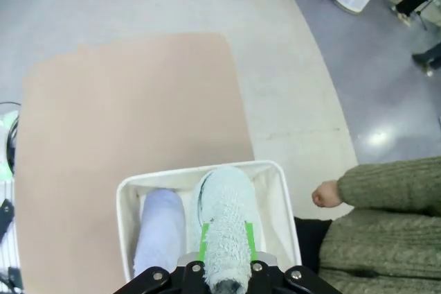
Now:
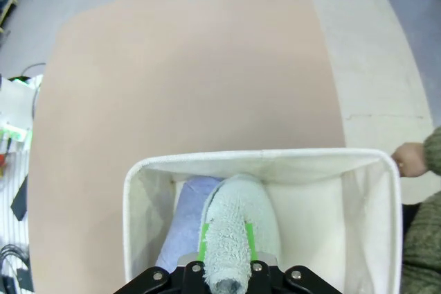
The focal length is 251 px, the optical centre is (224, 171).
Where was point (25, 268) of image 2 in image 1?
[7, 291]
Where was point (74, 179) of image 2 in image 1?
[58, 202]
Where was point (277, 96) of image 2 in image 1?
[205, 131]
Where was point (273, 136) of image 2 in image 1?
[204, 159]
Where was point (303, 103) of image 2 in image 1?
[224, 134]
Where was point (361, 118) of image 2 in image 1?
[281, 136]
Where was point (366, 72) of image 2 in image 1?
[285, 95]
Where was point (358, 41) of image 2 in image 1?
[277, 68]
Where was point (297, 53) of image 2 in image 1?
[218, 97]
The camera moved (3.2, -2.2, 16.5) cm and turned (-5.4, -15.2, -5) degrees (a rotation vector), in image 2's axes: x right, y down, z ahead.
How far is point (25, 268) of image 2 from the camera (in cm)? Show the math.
Same point in image 1: (7, 291)
Lens distortion: too large to triangulate
Depth ≈ 51.8 cm
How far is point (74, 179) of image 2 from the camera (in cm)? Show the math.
Same point in image 1: (58, 202)
Lens distortion: too large to triangulate
Depth ≈ 39.4 cm
